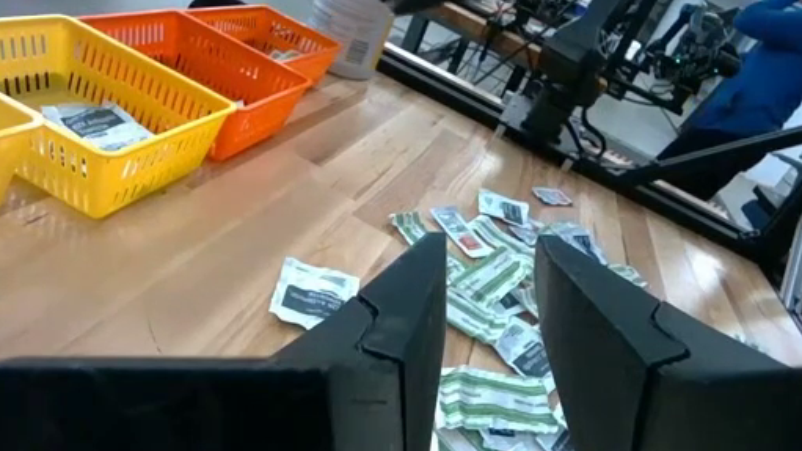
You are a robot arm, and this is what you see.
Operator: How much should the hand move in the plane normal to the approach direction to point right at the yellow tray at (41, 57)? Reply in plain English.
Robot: Just 12 inches left and 1 inch up.
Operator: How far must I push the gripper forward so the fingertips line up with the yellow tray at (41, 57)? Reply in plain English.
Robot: Around 11 inches forward.
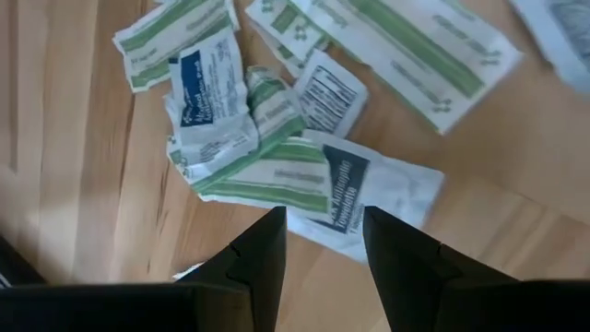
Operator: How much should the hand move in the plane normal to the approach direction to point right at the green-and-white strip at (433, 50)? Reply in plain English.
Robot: Just 1 inch right and 2 inches up.
